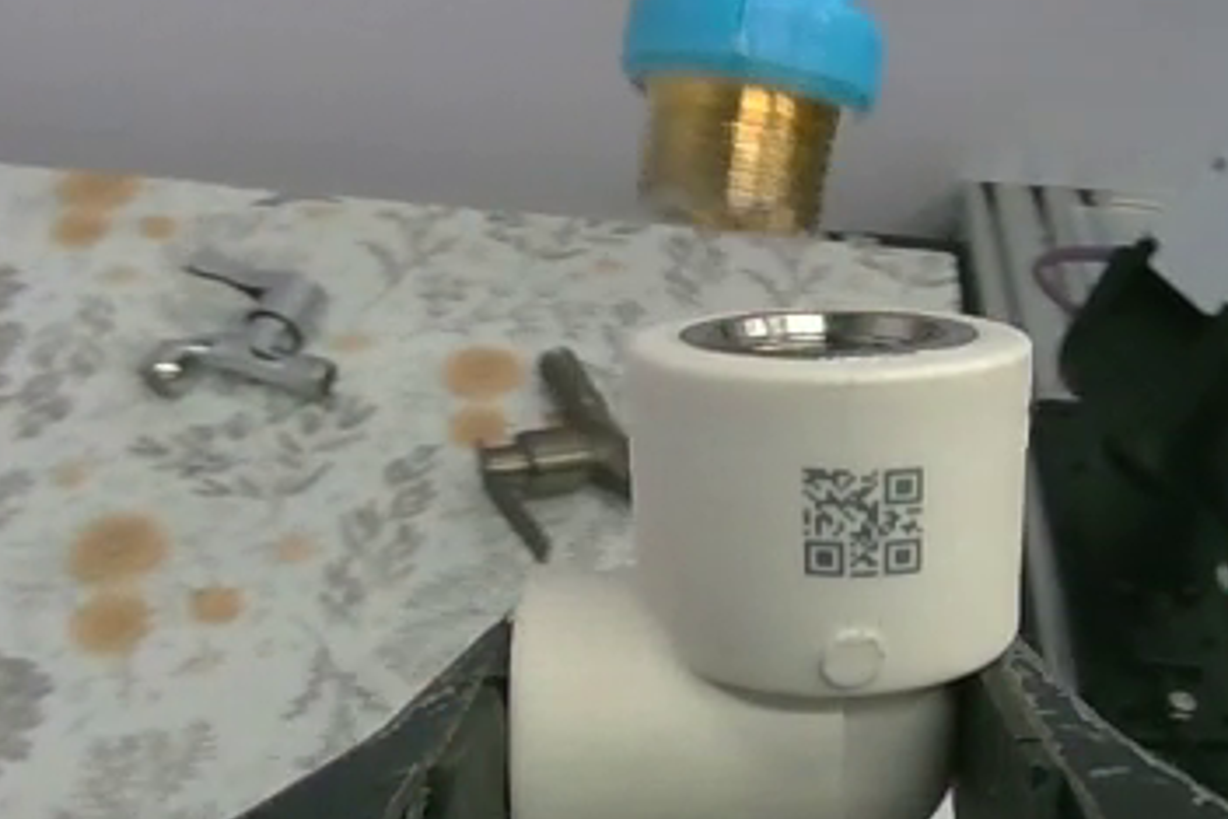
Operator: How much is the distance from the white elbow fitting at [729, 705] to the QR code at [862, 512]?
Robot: Approximately 2.2 cm
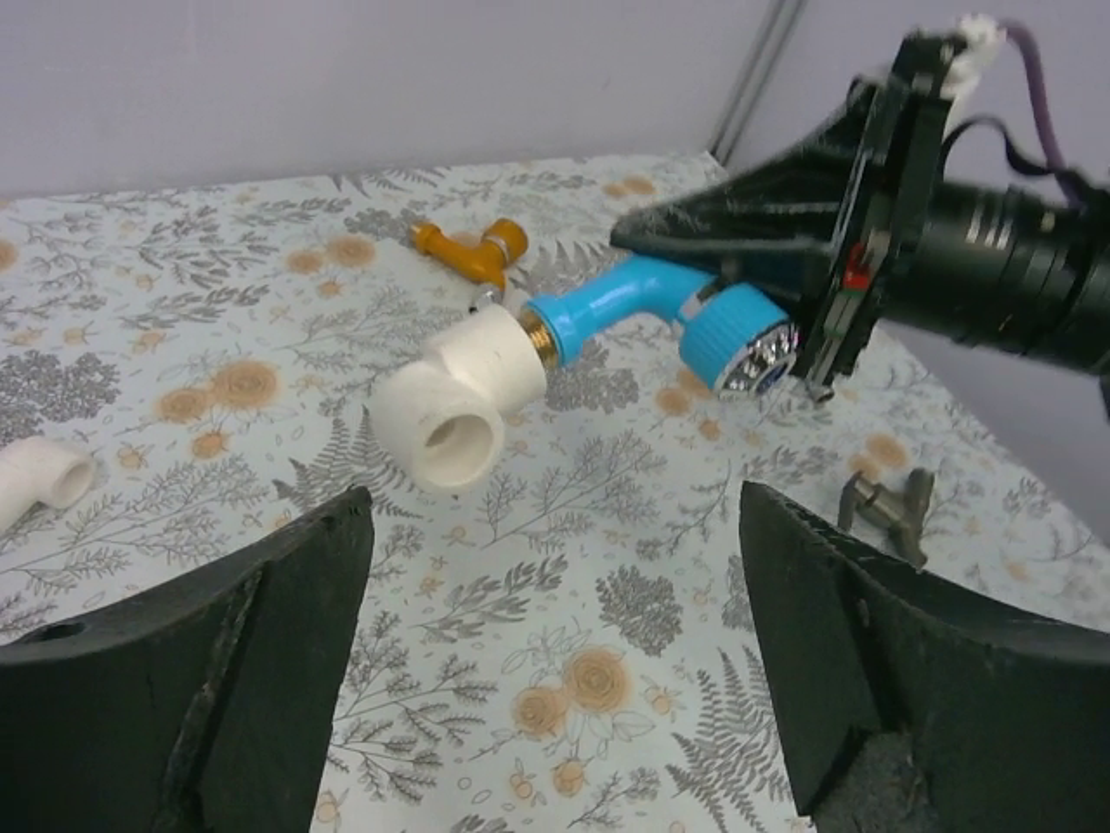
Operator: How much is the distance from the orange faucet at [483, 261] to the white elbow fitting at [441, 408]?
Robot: Approximately 41.0 cm
